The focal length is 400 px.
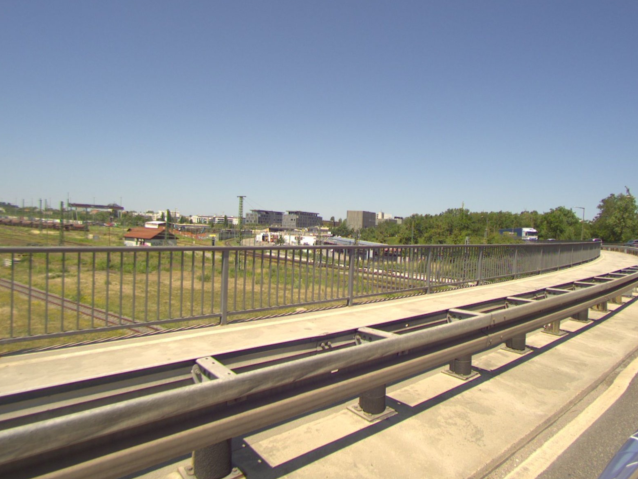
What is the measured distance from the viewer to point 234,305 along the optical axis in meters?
46.4

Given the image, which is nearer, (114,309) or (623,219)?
(114,309)

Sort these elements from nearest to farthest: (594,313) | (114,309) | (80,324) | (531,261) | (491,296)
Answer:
(594,313)
(491,296)
(531,261)
(80,324)
(114,309)

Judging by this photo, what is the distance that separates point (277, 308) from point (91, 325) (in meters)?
18.4

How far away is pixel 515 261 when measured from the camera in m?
11.6

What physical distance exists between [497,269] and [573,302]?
556 centimetres

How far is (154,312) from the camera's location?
41129mm

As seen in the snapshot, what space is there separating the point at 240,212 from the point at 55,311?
3748 cm

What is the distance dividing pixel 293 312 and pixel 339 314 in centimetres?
544

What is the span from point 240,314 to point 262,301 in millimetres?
7667

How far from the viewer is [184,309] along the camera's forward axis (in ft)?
141

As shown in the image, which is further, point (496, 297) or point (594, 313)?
point (496, 297)

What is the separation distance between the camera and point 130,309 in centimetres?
4313

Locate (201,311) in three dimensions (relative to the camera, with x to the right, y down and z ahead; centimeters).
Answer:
(-1215, 720, 4190)

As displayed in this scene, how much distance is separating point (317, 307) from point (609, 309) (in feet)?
133

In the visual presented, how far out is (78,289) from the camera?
47627 millimetres

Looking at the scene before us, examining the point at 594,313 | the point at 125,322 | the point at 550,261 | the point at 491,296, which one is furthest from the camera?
the point at 125,322

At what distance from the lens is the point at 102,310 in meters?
43.0

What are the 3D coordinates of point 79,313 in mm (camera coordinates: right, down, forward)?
(-23254, 6931, 39331)

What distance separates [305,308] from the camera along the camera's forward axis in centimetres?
4398

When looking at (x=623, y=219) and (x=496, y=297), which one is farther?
(x=623, y=219)

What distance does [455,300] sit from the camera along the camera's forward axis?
25.1ft

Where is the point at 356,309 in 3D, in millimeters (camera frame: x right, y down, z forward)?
(4363, 7775, 46731)
